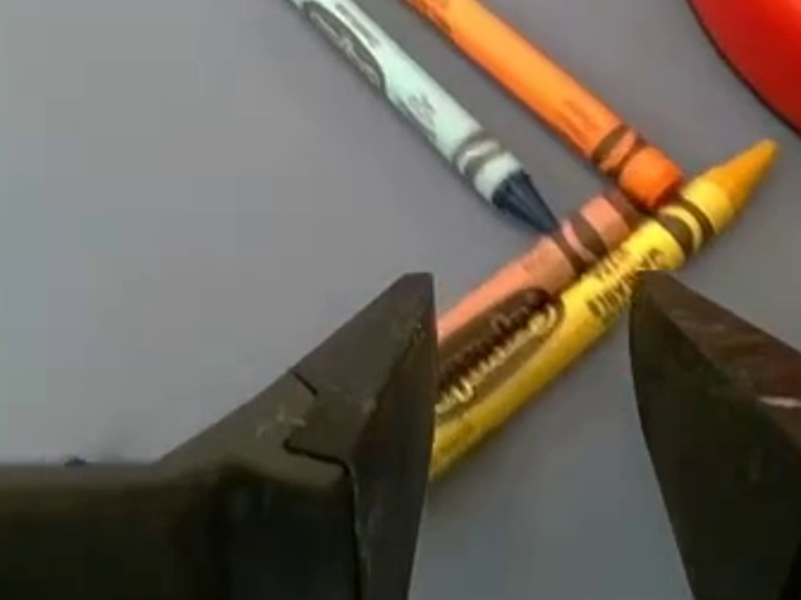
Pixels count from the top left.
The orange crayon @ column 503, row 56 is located 53 millimetres from the end effector's fingertips.
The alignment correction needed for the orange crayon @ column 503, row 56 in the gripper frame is 4 millimetres left and 28 millimetres up.
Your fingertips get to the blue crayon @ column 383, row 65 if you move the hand 26 millimetres left, 26 millimetres up and 47 millimetres forward.
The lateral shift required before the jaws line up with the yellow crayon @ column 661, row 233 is 20 millimetres right.
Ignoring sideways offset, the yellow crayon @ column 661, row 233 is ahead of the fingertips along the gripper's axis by 16 millimetres.
